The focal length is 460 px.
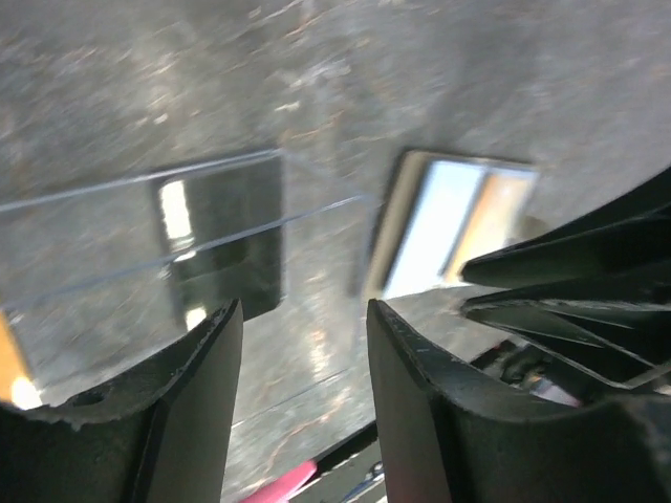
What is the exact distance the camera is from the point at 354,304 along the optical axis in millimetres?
308

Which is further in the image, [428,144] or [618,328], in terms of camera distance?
[428,144]

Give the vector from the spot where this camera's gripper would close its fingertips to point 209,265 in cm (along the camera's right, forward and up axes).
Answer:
(-5.2, 7.1, 1.2)

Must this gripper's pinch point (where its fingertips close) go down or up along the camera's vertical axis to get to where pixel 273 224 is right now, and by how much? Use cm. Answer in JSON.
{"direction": "up", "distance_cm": 3.3}

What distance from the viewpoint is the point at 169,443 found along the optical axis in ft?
0.221

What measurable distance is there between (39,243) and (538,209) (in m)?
0.376

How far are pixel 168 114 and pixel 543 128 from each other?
0.284 meters

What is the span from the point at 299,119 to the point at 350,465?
0.331 metres

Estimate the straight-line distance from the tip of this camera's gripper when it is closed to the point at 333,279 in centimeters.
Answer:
13.3

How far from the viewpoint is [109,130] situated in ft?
0.537

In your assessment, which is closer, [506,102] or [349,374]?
[506,102]

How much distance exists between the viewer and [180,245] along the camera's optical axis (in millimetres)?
205

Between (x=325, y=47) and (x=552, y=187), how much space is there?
277mm

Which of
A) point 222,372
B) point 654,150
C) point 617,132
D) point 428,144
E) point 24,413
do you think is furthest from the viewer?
point 654,150

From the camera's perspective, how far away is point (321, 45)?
0.662ft

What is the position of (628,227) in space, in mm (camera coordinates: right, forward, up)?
(118, 189, 10)

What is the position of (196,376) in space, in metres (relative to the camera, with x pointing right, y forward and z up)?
(-0.026, 0.085, -0.024)

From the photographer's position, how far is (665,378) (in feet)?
0.657

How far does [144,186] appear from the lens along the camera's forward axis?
18.1 cm

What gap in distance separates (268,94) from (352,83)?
0.152 ft

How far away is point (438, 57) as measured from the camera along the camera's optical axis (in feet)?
0.816

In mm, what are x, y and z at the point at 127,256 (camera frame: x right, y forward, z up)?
(-90, 191, -2)

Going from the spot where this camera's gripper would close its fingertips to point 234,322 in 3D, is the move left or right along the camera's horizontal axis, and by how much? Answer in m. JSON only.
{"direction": "left", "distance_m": 0.018}

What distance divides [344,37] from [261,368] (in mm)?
191

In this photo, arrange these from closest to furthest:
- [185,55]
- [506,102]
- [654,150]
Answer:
1. [185,55]
2. [506,102]
3. [654,150]

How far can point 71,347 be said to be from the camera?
194mm

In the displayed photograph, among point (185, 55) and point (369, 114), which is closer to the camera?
point (185, 55)
